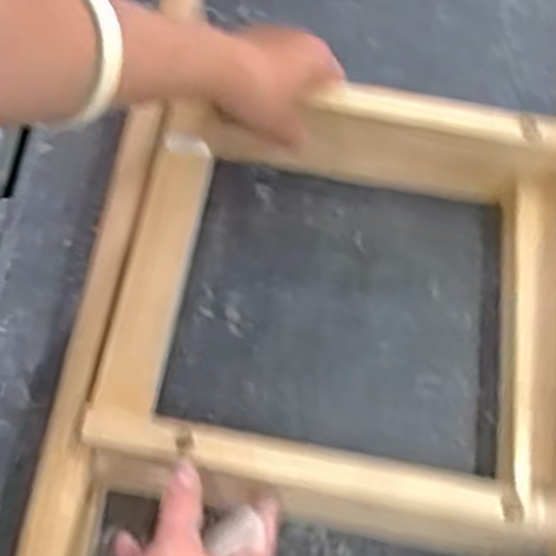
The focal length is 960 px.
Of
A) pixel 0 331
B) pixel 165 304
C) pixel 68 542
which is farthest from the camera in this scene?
pixel 0 331

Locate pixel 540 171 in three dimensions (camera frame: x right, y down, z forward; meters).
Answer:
(0.190, -0.078, 0.701)

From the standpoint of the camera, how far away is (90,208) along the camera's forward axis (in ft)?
2.420

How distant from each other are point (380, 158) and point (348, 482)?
0.274m

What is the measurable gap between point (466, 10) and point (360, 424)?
411 millimetres

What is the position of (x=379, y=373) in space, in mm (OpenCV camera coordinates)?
(72, 68, 693)

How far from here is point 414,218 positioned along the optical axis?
74.3 centimetres

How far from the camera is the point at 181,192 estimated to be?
0.650m

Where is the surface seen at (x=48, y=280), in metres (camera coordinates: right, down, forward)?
(-0.172, 0.002, 0.708)

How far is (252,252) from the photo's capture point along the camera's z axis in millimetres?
732

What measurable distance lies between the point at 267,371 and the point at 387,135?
0.193m

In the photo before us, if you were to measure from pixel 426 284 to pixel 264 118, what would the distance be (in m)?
0.174

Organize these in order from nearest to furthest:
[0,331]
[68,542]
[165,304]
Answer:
1. [68,542]
2. [165,304]
3. [0,331]

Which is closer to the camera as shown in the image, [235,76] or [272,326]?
[235,76]

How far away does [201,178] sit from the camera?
655mm

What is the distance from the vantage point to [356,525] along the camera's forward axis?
2.092ft

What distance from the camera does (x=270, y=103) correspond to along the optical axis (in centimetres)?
66.2

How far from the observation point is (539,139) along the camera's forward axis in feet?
2.223

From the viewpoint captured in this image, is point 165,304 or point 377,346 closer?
point 165,304

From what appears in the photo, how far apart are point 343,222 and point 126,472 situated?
10.20 inches

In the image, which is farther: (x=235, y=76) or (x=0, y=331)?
(x=0, y=331)

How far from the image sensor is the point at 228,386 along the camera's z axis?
2.236 ft

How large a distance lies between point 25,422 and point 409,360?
275 mm
